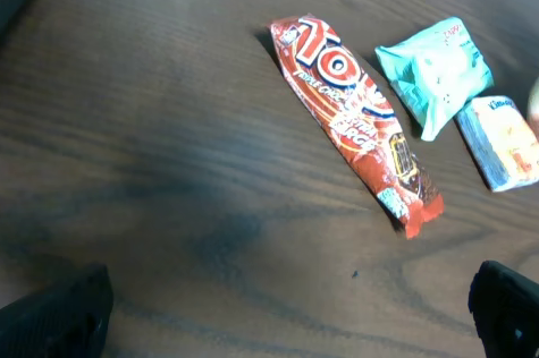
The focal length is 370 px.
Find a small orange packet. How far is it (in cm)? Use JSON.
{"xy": [503, 144], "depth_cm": 28.3}
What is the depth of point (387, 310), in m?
0.213
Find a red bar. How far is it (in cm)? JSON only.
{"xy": [354, 120], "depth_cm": 23.4}
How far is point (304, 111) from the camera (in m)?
0.246
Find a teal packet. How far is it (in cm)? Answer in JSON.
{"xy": [438, 70], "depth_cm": 28.1}
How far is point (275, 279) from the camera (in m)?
0.194
